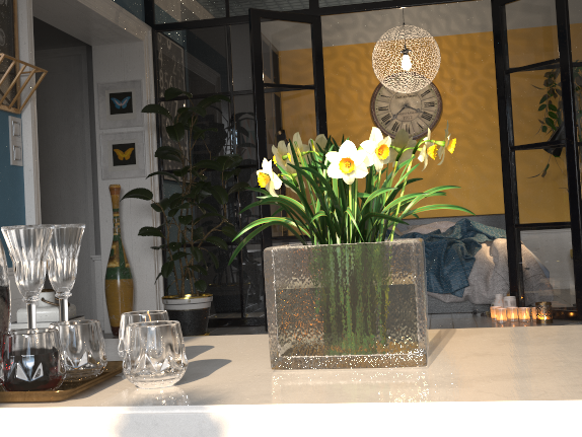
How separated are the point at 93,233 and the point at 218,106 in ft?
4.78

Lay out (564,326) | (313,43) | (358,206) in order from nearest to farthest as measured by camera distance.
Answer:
(358,206), (564,326), (313,43)

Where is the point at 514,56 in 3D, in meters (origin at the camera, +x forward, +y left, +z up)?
(6.43, -1.59, 1.16)

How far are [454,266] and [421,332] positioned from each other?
230 inches

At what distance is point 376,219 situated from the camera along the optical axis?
1.29 metres

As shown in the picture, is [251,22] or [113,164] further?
[113,164]

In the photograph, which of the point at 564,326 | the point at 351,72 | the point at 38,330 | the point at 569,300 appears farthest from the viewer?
the point at 351,72

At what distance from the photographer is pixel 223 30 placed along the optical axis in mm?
6884

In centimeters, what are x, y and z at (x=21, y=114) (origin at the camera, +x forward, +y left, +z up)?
(477, 145, 56)

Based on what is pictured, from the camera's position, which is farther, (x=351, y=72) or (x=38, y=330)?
(x=351, y=72)

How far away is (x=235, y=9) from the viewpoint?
6870 mm

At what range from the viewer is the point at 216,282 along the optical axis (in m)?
6.88

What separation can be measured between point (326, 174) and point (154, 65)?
230 inches

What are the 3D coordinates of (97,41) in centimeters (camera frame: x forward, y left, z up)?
(673, 147, 135)

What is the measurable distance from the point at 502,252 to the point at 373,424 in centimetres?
620

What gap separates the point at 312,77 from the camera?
669 cm

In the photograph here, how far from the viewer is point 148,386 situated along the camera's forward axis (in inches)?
46.0

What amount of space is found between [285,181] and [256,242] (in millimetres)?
5530

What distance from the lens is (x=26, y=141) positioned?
4.77m

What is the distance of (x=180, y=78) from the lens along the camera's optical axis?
6.94 metres

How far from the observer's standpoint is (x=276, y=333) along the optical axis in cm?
126

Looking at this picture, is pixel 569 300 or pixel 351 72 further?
pixel 351 72

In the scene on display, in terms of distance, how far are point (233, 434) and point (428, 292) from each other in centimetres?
610
